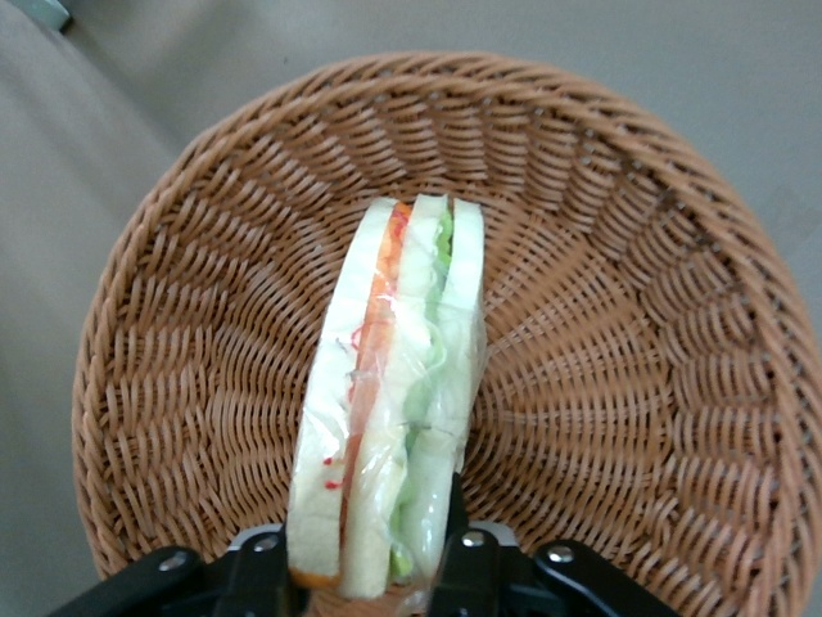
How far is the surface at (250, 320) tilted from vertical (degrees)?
Roughly 84 deg
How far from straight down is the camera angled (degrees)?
Roughly 10 deg
